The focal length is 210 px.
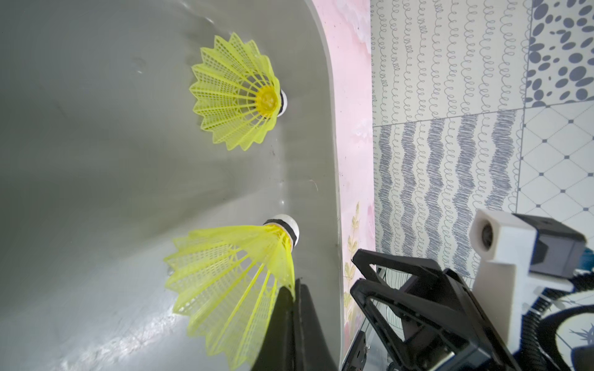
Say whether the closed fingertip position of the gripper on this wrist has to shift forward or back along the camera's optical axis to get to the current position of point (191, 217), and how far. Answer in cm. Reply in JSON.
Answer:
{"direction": "forward", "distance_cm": 4.9}

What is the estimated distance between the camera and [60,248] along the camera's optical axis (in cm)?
9.6

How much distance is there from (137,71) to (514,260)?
26.4cm

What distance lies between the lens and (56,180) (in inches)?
3.71

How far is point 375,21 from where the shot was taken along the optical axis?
51.5 cm

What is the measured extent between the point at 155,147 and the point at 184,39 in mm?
69

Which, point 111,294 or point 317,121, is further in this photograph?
point 317,121

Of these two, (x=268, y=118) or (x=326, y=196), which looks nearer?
(x=268, y=118)

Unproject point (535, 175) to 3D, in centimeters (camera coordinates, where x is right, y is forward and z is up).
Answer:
(46.6, 39.8, 0.9)

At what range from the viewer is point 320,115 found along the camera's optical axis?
0.187 metres

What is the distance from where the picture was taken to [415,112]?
1.631ft

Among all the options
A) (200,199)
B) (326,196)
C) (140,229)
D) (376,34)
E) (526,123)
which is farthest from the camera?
(376,34)

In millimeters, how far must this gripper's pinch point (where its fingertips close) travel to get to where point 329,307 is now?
144

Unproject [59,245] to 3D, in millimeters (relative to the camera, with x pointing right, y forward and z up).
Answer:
(-107, 96, -28)

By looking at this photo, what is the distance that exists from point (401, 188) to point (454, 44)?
31.3cm

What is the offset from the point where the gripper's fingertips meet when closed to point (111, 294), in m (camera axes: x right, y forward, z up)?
(-0.097, 0.016, -0.007)

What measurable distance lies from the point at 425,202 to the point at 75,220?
1.984 ft

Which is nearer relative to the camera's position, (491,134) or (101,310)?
(101,310)

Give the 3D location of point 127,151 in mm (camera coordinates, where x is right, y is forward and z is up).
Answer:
(-91, 115, 15)

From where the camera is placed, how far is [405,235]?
0.562 m

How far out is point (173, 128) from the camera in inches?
5.22

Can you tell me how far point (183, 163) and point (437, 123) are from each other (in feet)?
1.766

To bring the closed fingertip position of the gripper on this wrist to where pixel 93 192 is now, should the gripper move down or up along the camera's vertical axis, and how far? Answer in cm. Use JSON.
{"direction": "up", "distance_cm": 4.5}

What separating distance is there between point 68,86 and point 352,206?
0.379 m

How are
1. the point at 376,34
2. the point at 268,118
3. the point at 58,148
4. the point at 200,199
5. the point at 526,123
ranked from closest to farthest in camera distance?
the point at 58,148 < the point at 200,199 < the point at 268,118 < the point at 526,123 < the point at 376,34

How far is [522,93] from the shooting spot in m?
0.390

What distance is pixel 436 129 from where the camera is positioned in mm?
479
